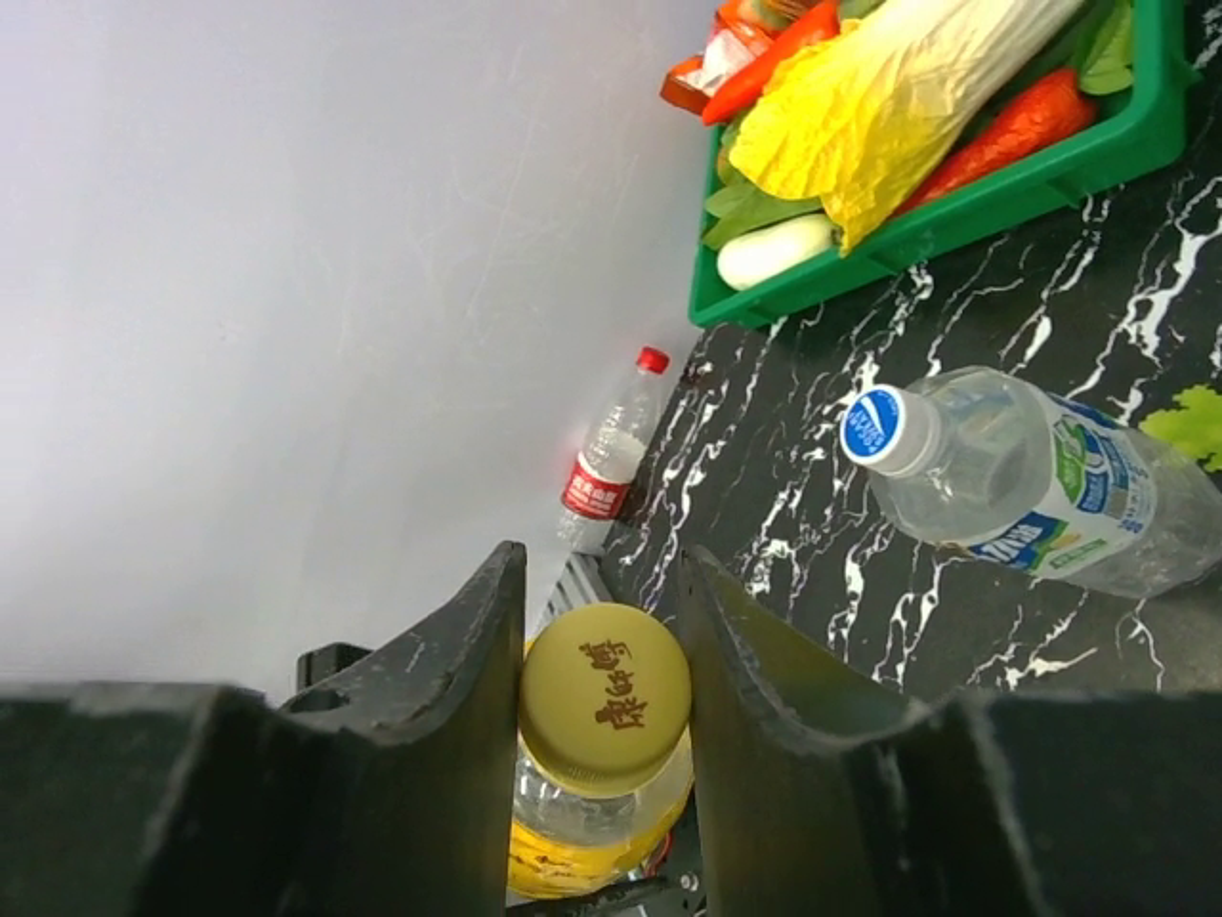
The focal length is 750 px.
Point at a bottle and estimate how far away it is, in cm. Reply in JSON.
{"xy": [999, 469], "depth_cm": 25.7}
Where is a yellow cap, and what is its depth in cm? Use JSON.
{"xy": [604, 705], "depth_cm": 11.8}
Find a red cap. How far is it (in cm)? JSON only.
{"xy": [652, 362], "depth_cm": 75.9}
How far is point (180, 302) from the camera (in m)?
0.630
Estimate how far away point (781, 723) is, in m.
0.064
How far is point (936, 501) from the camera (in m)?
0.271
